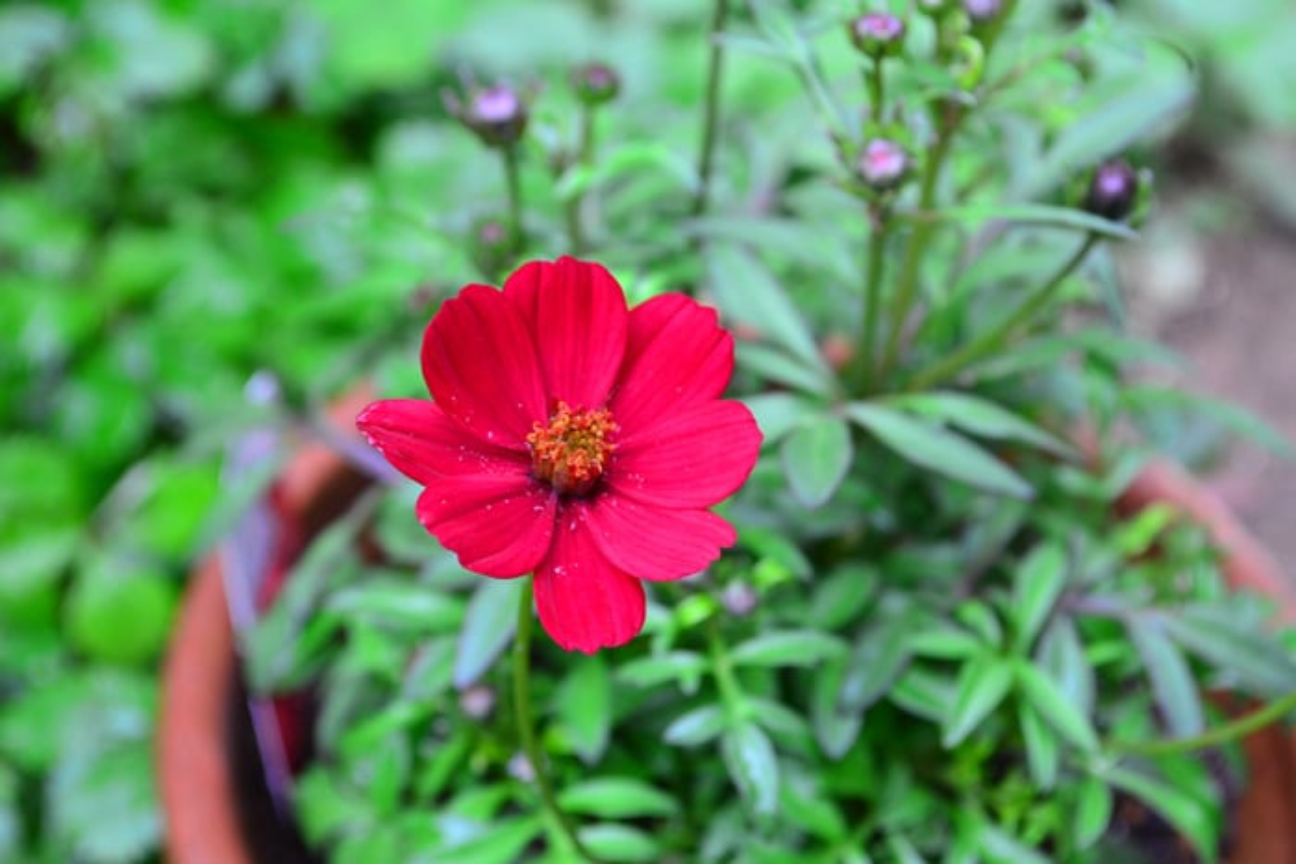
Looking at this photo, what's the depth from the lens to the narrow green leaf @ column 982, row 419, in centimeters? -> Approximately 29.8 cm.
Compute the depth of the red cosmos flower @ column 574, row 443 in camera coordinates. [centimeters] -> Approximately 25.8 cm.
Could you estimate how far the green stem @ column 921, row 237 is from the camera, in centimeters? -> Approximately 30.3 cm.
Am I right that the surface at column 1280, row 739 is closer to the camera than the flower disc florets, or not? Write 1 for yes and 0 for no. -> 0
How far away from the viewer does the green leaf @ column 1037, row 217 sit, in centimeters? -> Approximately 27.8 cm.
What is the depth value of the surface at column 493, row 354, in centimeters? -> Approximately 25.2 cm.
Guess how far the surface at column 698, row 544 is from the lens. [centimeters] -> Approximately 24.2 cm.
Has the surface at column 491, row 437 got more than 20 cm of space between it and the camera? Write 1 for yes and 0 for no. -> 1
